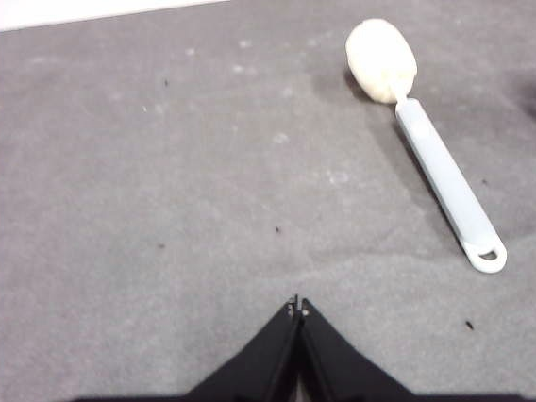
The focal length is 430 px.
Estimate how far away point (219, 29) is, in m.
0.56
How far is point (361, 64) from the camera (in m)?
0.38
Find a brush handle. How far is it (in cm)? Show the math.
Pixel: (476, 233)
Edge pixels: (436, 194), (464, 178)
Size in the image = sqrt((464 - 436)^2 + (194 - 178)^2) = 32 px
True size ≈ 1.9 cm
Distance = focal length * true size / size in the image = 430 * 1.9 / 32 = 25.5 cm
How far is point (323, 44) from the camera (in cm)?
50.0
